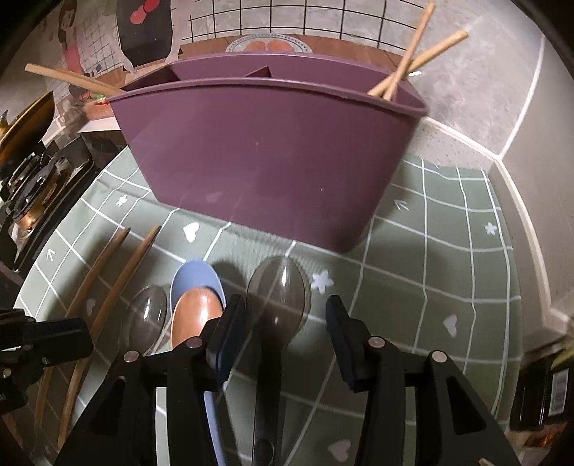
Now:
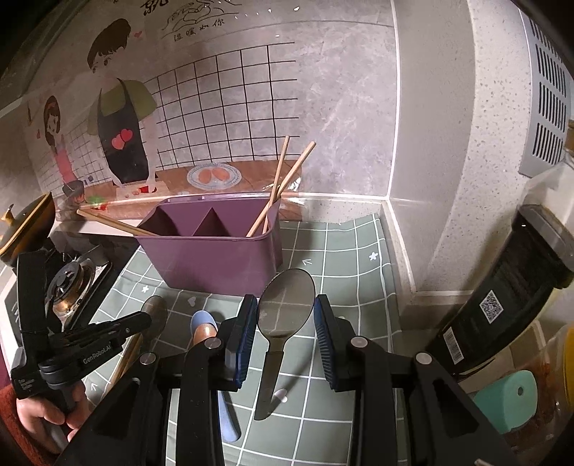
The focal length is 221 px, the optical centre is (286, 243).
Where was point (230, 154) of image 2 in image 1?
[303, 25]
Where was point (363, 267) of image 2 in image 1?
[478, 241]
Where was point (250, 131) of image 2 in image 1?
[345, 1]
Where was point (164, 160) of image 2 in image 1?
[197, 29]
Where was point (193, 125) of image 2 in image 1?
out of view
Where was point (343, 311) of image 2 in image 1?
[452, 305]
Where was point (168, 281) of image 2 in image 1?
[156, 189]
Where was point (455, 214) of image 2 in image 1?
out of view
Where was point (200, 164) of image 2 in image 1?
[251, 33]
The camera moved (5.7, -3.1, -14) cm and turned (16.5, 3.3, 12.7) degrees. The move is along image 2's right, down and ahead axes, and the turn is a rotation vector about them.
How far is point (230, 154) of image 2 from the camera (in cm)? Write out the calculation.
Match in image 1: (303, 25)
Lens distortion: too large to triangulate
Depth: about 35.0 cm
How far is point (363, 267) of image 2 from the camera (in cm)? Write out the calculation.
Match in image 1: (478, 241)
Lens distortion: too large to triangulate
Depth: about 29.3 cm
